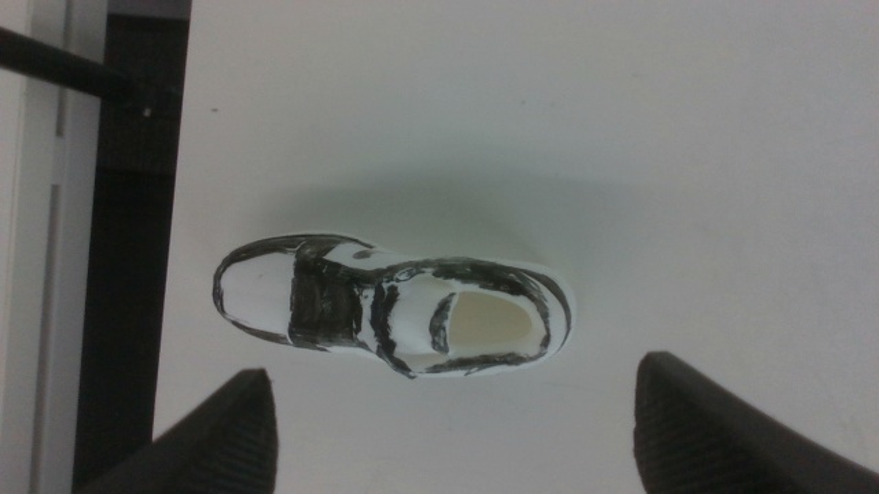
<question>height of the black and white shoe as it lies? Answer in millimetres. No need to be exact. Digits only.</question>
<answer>77</answer>
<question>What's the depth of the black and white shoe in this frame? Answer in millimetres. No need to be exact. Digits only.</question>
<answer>243</answer>
